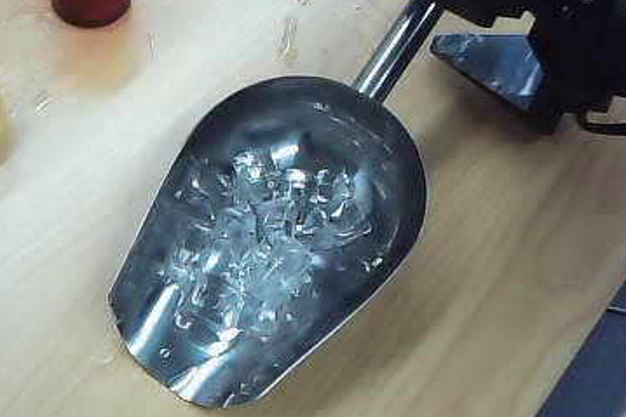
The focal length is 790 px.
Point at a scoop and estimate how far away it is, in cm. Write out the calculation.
Position in the image: (314, 123)
Endpoints: (212, 109), (385, 282)
Span in the image = √((385 - 212)² + (282 - 109)²) = 245 px
Actual span ≈ 12.1 cm
Depth = focal length × actual span / span in the image = 790 × 12.1 / 245 = 39.0 cm
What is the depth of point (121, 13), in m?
0.480
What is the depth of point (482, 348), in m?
0.394
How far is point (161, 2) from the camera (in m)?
0.491
